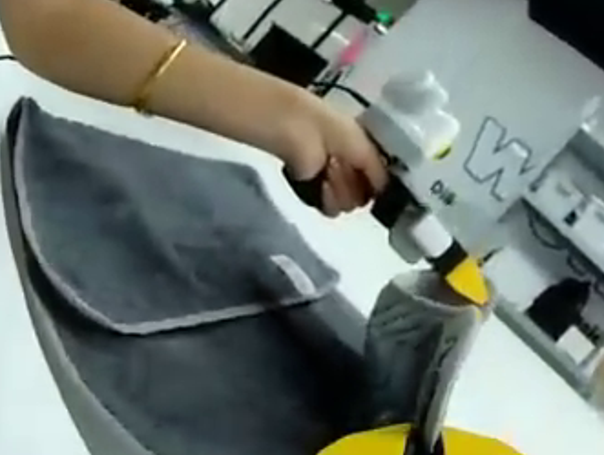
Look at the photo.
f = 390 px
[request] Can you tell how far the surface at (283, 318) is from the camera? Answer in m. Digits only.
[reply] 0.313
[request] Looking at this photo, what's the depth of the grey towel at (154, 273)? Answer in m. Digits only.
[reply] 0.244
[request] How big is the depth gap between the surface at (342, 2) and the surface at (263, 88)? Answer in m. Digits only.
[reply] 3.508
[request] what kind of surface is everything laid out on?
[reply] it's all on a white tabletop.
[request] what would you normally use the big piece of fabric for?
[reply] drying or wiping things
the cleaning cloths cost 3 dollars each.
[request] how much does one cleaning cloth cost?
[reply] one cleaning cloth costs 3 dollars.
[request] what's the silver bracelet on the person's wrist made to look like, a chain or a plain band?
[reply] the bracelet is actually gold-coloured, not silver, and it looks like a plain band.
